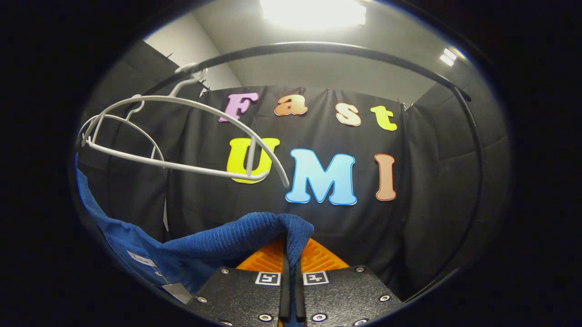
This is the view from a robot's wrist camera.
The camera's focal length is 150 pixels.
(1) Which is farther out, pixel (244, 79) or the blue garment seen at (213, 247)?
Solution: Pixel (244, 79)
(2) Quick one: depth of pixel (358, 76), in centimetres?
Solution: 173.1 cm
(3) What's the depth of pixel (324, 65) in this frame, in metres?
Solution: 1.670 m
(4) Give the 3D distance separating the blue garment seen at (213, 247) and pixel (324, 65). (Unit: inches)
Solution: 97.1 in
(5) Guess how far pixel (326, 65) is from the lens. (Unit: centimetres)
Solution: 166.2 cm
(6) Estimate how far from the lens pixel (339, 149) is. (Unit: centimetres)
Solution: 79.9 cm
